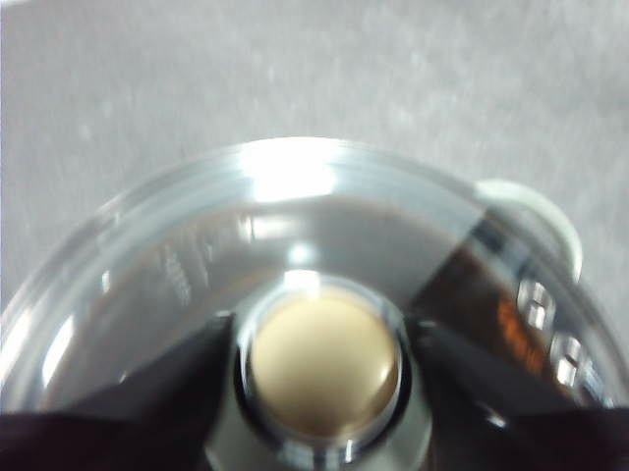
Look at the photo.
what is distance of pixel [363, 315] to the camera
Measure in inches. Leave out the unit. 4.8
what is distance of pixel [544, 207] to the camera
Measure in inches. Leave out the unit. 9.8
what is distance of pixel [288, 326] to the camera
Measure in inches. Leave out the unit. 4.7
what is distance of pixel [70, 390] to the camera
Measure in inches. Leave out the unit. 7.3
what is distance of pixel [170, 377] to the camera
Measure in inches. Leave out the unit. 3.6
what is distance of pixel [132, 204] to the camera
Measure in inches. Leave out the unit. 7.9
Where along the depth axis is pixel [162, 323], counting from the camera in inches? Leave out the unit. 8.6
